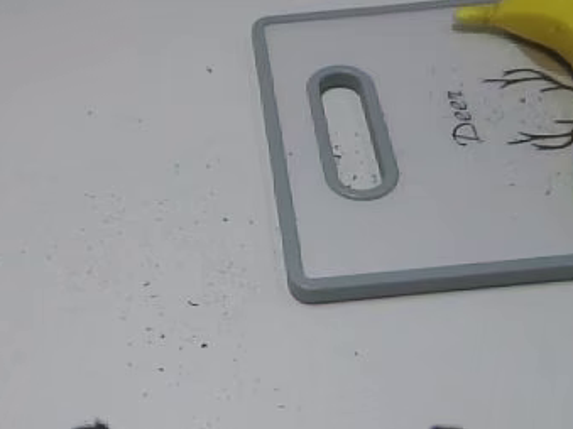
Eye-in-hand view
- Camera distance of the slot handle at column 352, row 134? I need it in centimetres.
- 47.8 cm
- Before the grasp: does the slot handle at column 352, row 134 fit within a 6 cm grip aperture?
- Yes
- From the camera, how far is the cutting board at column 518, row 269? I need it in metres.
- 0.409 m
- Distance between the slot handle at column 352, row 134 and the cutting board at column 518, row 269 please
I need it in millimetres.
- 127 mm
